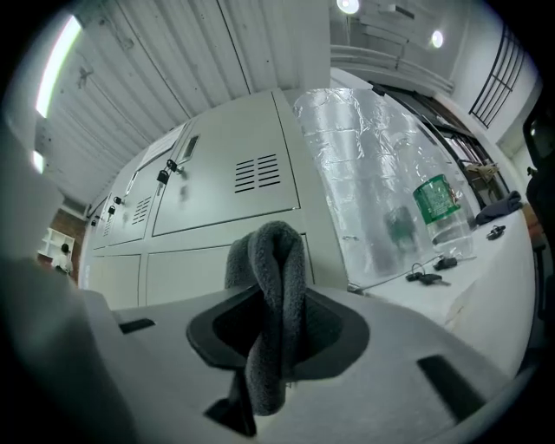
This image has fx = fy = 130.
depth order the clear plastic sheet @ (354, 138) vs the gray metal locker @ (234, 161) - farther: clear plastic sheet
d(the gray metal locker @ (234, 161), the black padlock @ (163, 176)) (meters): 0.14
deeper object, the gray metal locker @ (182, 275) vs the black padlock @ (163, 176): black padlock
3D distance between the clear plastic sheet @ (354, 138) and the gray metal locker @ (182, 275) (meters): 0.43
